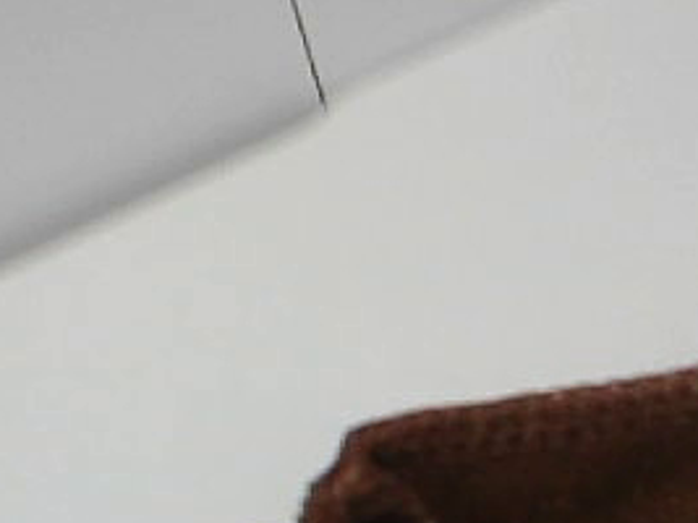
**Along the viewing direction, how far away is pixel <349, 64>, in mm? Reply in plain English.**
From where the picture was taken, pixel <349, 64> is about 1016 mm away.

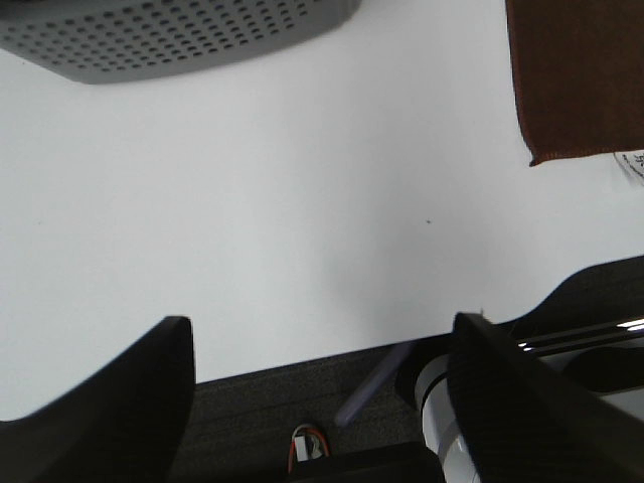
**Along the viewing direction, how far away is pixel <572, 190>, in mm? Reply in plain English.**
From where the picture was taken, pixel <572, 190> is about 327 mm away.

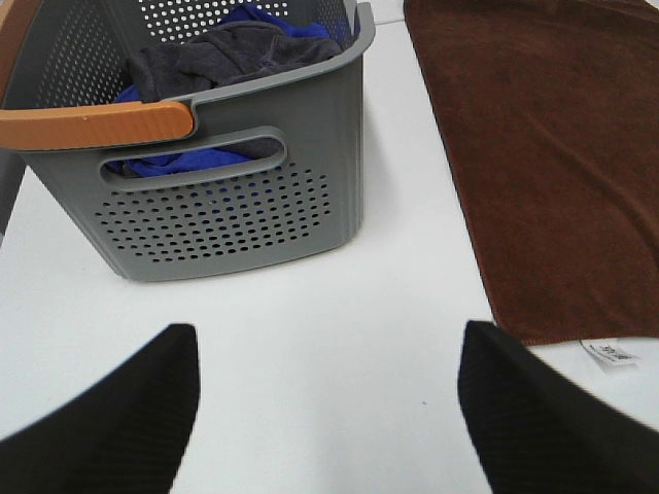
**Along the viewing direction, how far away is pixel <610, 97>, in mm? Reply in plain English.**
From where the picture was taken, pixel <610, 97> is about 556 mm away.

